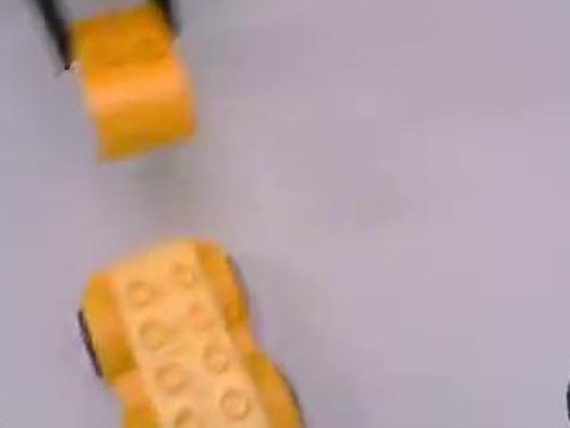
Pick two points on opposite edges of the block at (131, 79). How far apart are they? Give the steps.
True size ≈ 3.2 cm
Endpoints: (83, 93), (184, 65)
Size in pixels = √((184 - 83)² + (93 - 65)²) = 105 px
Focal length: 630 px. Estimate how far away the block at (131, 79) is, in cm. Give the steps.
Distance from the camera = focal length × true size / size in pixels = 630 × 3.2 / 105 = 19.2 cm
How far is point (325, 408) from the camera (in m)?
0.237
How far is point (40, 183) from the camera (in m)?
0.286
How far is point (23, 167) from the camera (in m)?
0.290
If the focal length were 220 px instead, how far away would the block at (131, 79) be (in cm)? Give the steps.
Distance from the camera = focal length × true size / size in pixels = 220 × 3.2 / 105 = 6.7 cm
